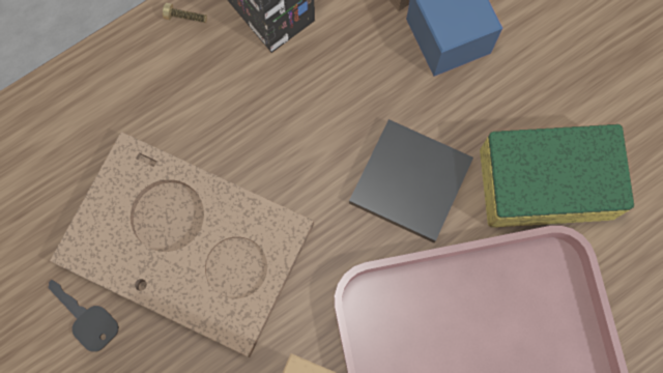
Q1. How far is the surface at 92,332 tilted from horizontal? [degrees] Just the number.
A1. 0

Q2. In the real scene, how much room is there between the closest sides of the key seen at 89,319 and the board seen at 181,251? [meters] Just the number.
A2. 0.010

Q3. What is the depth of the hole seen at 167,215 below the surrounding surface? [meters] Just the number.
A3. 0.009

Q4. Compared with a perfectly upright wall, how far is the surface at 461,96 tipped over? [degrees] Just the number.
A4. 90

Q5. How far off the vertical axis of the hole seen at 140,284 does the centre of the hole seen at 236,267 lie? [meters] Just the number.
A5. 0.062

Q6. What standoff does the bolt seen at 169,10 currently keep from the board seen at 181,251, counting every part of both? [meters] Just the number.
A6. 0.088

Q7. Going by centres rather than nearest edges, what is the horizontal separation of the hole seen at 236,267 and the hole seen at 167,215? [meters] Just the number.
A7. 0.057

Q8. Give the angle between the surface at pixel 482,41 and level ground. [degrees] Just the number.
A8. 89

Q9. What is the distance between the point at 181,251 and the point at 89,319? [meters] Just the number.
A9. 0.074

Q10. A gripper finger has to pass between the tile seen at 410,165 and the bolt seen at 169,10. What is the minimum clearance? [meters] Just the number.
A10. 0.146

